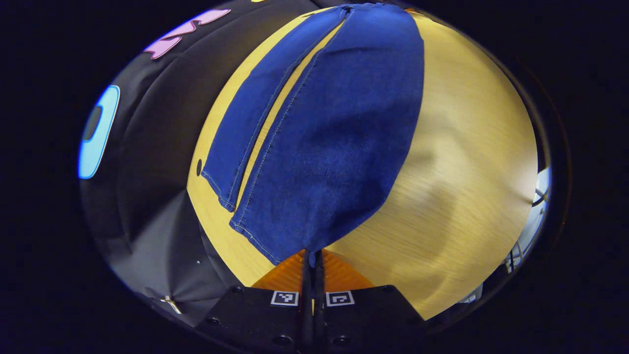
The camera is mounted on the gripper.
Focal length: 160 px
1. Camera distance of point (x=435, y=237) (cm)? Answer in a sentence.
Point (x=435, y=237) appears at a camera distance of 8.9 centimeters.
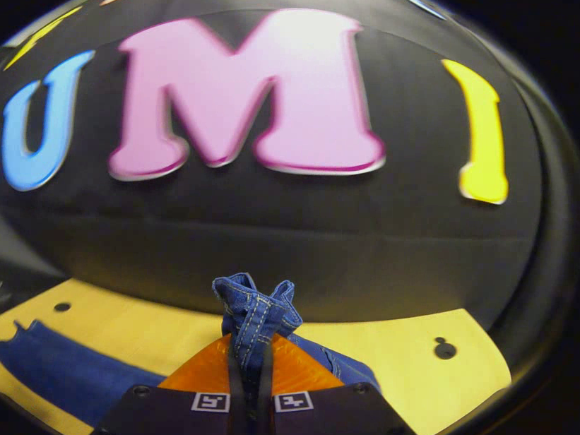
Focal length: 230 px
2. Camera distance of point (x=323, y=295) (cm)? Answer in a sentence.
Point (x=323, y=295) appears at a camera distance of 37.0 centimeters.
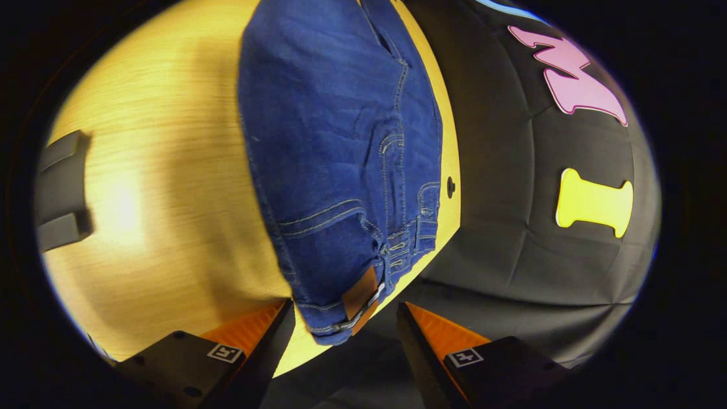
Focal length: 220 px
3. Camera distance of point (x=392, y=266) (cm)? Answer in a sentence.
Point (x=392, y=266) appears at a camera distance of 21.0 centimeters.
